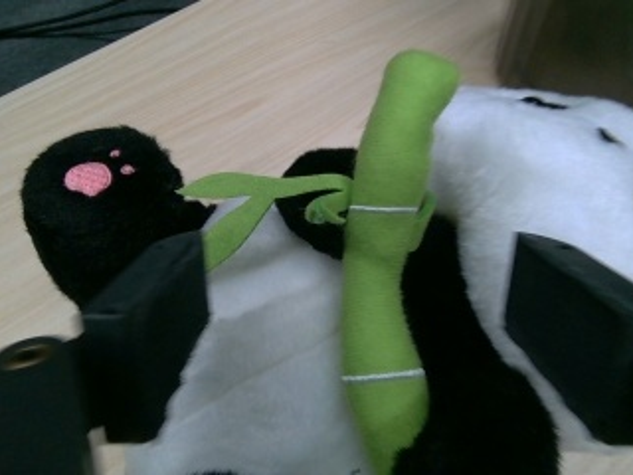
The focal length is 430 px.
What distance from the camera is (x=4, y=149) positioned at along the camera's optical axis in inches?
11.06

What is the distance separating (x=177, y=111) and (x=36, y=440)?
0.261m

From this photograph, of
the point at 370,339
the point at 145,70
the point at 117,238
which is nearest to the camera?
the point at 370,339

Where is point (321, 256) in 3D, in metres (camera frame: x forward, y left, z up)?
(0.119, -0.001, -0.005)

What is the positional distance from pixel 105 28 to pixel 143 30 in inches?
46.65

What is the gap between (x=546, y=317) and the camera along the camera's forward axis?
7.8 cm

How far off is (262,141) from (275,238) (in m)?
0.155

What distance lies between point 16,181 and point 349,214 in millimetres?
257

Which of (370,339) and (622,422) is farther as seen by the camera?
(370,339)

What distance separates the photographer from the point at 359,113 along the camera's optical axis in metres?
0.267

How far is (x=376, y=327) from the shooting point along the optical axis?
0.099 metres

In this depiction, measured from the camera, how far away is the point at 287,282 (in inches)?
4.48

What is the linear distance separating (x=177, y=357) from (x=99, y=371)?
0.015 metres

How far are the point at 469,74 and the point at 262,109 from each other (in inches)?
5.30

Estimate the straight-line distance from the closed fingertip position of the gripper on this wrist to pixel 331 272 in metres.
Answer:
0.008

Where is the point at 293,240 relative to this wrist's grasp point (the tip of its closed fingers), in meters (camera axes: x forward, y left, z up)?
(0.009, 0.018, 0.007)

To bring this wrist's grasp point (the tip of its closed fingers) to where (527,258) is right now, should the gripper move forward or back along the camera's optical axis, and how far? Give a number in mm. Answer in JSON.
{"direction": "back", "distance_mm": 30}

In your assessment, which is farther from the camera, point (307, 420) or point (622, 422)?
point (307, 420)

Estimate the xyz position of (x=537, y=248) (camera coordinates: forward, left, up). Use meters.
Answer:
(0.082, -0.042, -0.002)

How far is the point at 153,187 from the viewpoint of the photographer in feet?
0.407

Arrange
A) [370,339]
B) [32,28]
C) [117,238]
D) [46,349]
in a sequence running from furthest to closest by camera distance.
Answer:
1. [32,28]
2. [117,238]
3. [370,339]
4. [46,349]

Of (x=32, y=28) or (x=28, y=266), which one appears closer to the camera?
(x=28, y=266)

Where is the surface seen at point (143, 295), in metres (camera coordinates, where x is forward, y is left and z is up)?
(0.069, 0.028, -0.009)

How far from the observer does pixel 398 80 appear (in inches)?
3.89

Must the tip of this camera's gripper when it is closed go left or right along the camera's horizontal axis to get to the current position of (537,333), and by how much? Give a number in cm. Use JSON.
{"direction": "right", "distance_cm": 3.1}

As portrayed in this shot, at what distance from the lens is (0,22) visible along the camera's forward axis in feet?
4.362

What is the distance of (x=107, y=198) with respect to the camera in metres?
0.119
